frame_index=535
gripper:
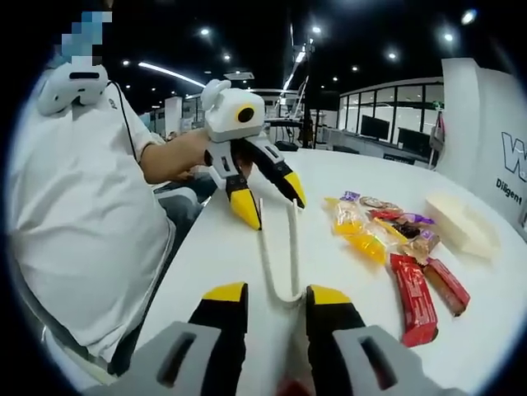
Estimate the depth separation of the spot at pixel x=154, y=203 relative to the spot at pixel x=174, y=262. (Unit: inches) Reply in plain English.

The spot at pixel x=154, y=203 is farther by 4 inches.

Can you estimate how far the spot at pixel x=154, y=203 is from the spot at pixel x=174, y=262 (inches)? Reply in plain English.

7 inches

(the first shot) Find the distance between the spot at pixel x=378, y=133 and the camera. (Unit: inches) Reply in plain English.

Estimated at 92 inches.

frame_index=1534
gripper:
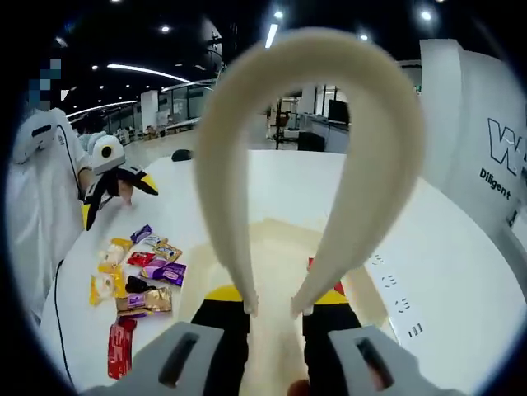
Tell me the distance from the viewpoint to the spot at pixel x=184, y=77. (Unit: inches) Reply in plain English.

Estimated at 159 inches.

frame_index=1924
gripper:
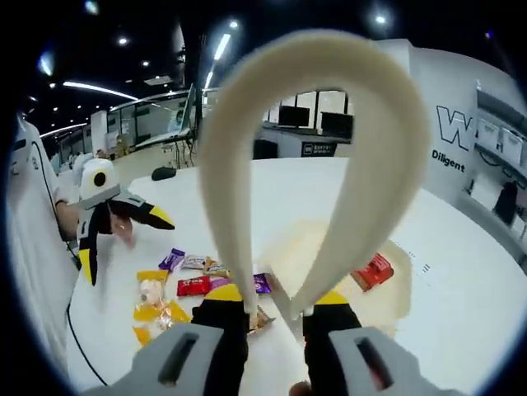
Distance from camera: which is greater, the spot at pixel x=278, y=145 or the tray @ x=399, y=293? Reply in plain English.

The spot at pixel x=278, y=145 is more distant.

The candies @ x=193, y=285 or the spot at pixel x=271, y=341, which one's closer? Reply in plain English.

The spot at pixel x=271, y=341 is the nearer one.

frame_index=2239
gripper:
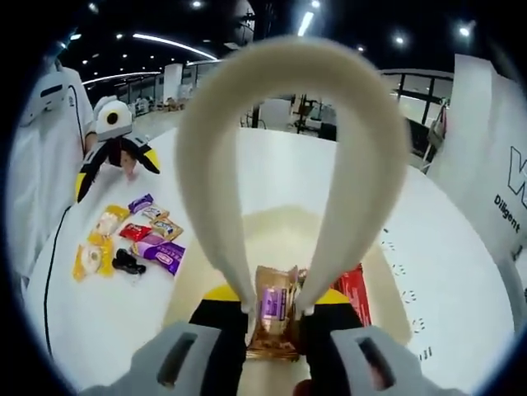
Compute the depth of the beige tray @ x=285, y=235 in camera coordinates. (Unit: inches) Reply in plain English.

Somewhere near 8 inches.

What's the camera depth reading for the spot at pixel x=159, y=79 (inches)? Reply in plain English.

Depth: 152 inches.

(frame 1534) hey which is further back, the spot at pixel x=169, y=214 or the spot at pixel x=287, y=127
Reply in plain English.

The spot at pixel x=287, y=127 is the more distant one.

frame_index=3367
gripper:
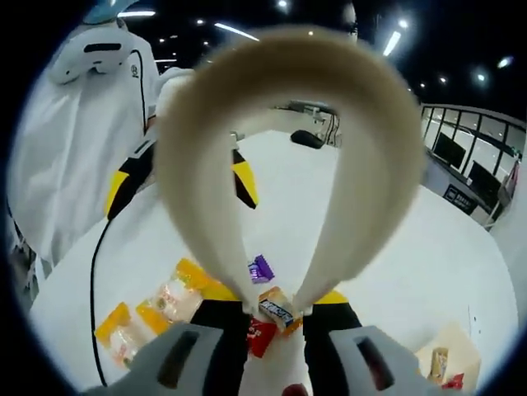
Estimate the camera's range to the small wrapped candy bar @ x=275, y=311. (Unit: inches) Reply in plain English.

5 inches or so.

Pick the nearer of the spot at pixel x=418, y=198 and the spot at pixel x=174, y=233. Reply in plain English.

The nearer one is the spot at pixel x=174, y=233.

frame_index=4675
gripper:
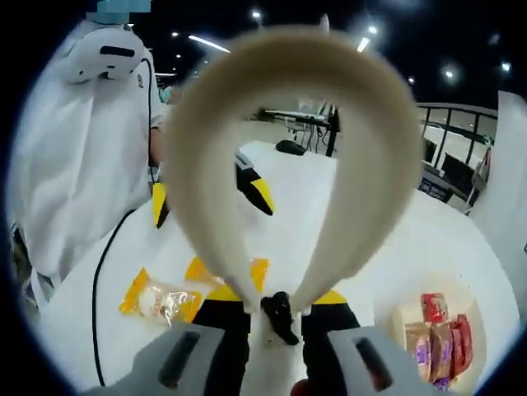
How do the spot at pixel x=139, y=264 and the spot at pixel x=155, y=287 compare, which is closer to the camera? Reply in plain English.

The spot at pixel x=155, y=287 is the nearer one.

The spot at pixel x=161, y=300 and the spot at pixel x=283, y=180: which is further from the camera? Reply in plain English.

It would be the spot at pixel x=283, y=180.

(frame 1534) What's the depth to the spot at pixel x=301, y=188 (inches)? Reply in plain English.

Roughly 16 inches from the viewpoint.

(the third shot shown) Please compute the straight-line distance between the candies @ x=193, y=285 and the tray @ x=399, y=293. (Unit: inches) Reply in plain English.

approx 10 inches

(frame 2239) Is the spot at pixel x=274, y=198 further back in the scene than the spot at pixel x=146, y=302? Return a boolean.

true

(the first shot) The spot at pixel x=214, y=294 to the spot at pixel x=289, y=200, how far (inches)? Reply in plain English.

Straight line: 7 inches.

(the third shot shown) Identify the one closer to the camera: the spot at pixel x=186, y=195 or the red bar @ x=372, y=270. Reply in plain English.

Pretty sure it's the red bar @ x=372, y=270.

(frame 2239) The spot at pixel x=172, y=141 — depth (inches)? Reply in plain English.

Somewhere near 17 inches.

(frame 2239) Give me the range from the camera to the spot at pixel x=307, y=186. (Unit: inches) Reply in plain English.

Around 12 inches.

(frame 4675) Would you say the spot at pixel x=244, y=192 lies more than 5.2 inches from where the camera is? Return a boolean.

true

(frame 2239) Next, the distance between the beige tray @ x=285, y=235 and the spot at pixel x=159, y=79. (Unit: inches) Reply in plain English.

About 276 inches.

